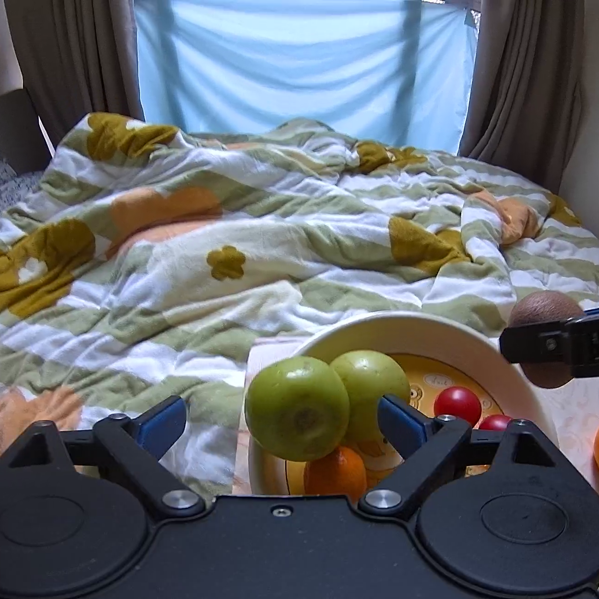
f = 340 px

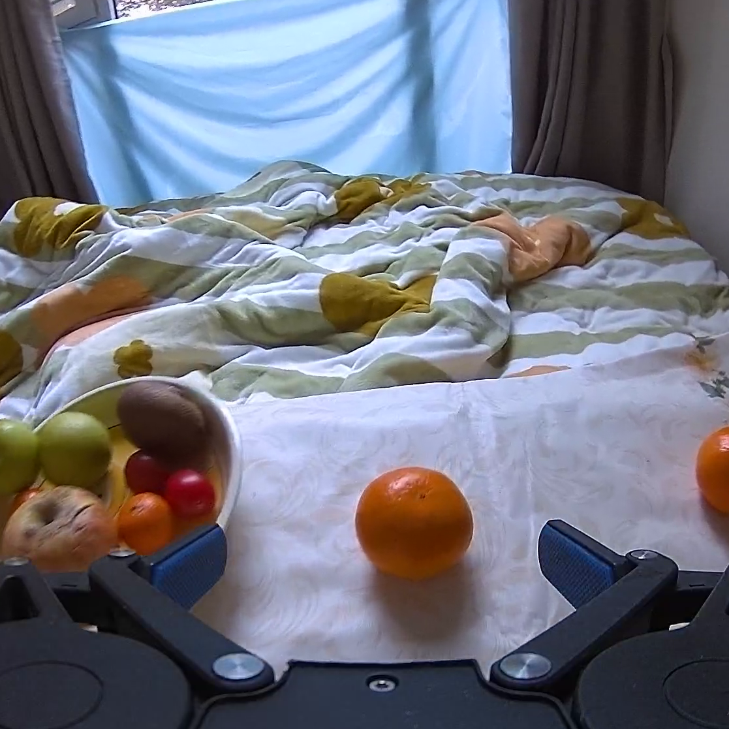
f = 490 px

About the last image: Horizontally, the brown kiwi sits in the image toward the left.
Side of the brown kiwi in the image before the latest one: right.
